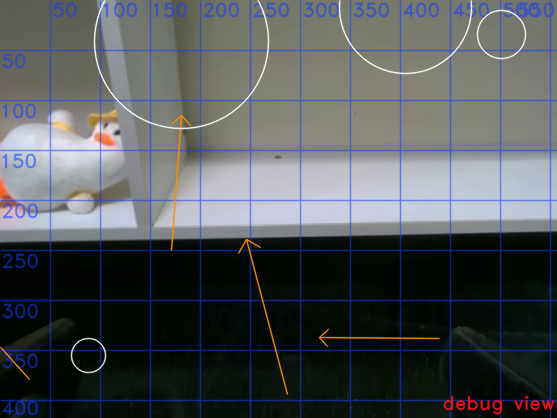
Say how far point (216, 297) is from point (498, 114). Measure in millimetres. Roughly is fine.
about 394 mm
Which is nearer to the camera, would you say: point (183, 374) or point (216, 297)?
point (183, 374)
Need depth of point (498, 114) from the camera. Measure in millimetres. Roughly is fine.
about 467 mm
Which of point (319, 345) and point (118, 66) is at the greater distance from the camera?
point (319, 345)
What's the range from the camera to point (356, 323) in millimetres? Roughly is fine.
about 342 mm
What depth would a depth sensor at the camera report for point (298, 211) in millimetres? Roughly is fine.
about 332 mm
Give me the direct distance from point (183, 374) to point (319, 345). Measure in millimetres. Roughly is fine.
about 112 mm
